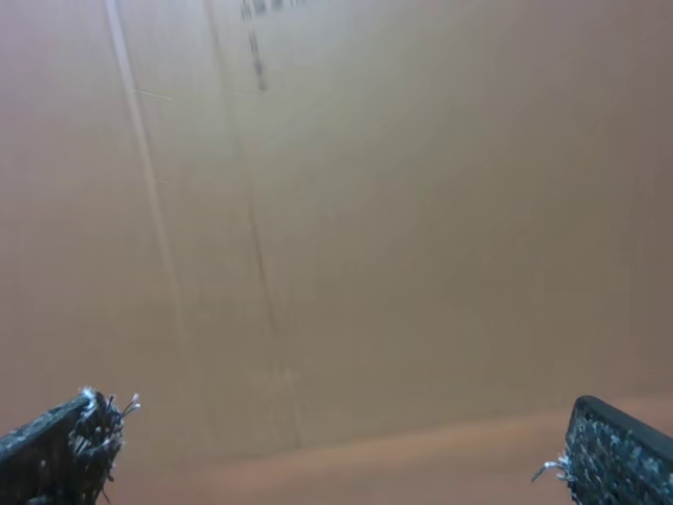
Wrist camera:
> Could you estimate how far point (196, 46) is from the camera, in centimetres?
63.4 cm
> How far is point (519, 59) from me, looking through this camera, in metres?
0.585 m
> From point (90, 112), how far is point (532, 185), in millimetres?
630 mm
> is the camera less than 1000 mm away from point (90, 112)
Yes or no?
yes
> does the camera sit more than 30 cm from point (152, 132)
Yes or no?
yes
